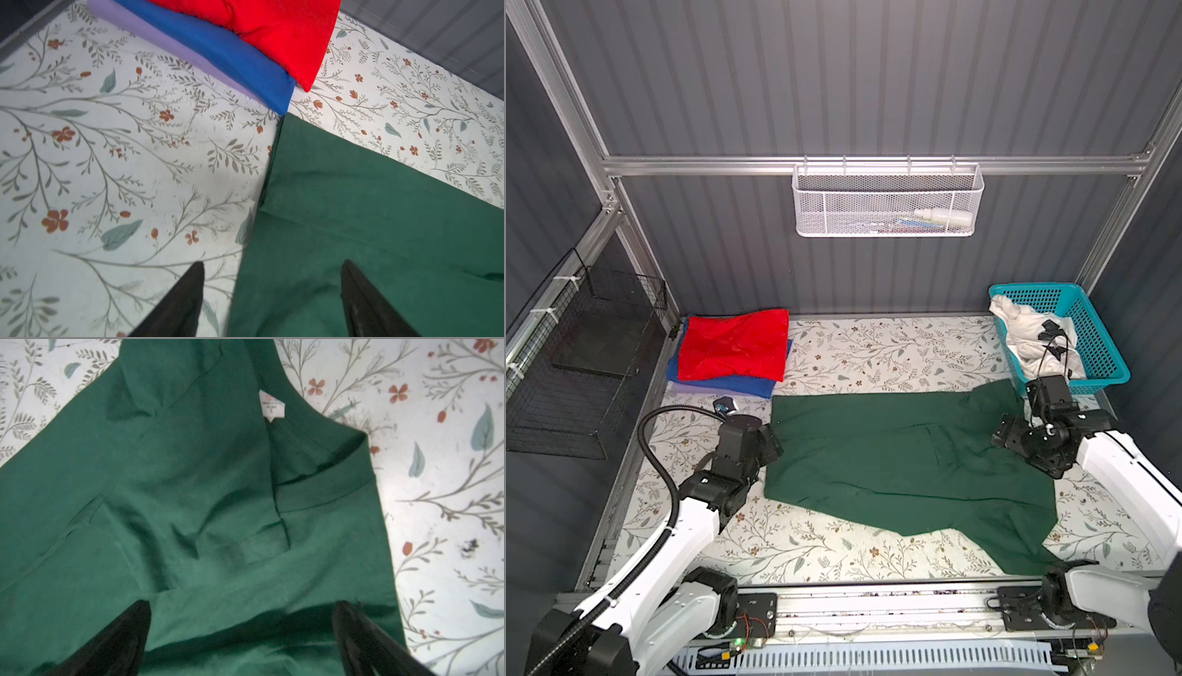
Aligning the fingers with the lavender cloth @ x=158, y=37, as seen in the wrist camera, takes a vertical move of 3.9 inches up.
